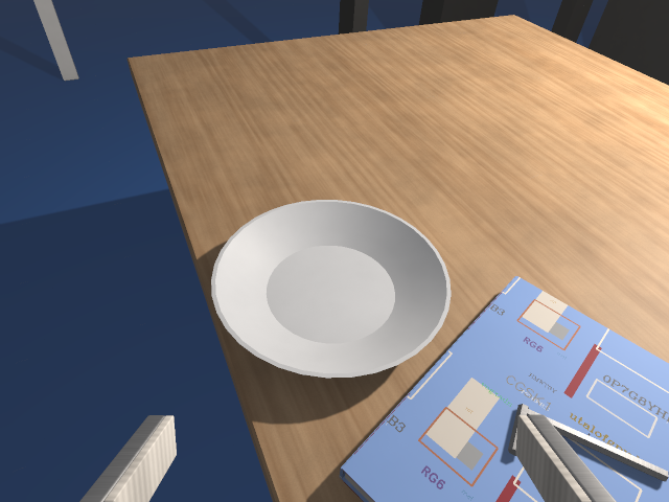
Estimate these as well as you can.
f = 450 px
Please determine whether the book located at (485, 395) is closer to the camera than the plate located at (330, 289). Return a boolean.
true
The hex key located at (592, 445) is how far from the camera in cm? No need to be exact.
26cm
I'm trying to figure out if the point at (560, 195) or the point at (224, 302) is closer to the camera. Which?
the point at (224, 302)
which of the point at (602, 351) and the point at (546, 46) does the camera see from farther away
the point at (546, 46)
